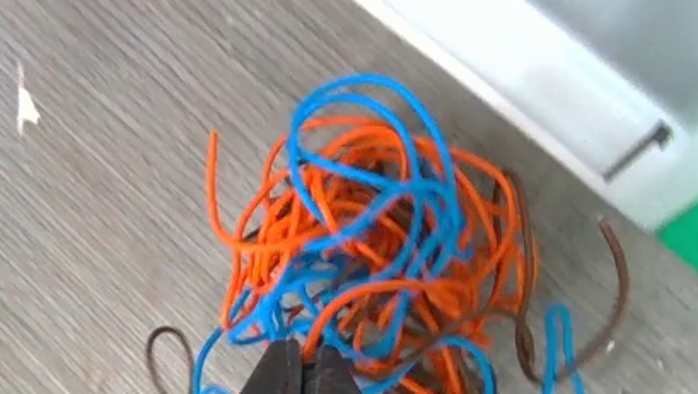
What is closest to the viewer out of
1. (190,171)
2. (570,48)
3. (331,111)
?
(570,48)

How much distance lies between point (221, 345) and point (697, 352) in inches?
5.49

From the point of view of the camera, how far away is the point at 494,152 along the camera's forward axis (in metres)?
0.205

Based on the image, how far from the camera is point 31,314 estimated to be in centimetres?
25.4

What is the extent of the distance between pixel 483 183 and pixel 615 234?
37mm

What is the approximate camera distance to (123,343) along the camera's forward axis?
0.245 m

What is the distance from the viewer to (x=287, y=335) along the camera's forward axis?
17.1cm

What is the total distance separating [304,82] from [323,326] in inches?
3.35

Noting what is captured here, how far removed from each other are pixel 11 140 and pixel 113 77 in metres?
0.046

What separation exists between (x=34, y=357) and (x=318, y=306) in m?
0.141

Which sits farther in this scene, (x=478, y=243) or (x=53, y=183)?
(x=53, y=183)

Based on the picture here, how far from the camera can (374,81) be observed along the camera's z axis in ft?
0.674

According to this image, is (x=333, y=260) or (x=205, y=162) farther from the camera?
(x=205, y=162)

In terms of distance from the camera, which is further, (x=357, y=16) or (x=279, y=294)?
(x=357, y=16)

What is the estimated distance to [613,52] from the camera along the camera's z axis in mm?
193

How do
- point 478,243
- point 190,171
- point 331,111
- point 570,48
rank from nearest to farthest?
point 570,48, point 478,243, point 331,111, point 190,171

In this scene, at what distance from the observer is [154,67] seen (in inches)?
9.08

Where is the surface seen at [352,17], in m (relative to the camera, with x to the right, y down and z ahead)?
(0.001, -0.049, 0.212)

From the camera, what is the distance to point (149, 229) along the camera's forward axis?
23.7cm

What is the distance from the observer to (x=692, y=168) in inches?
5.85

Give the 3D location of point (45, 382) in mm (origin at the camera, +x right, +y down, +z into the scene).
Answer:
(-110, 67, 256)

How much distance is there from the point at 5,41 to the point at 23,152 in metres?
0.037

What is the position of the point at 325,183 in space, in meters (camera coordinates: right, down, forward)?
(-0.006, -0.003, 0.177)
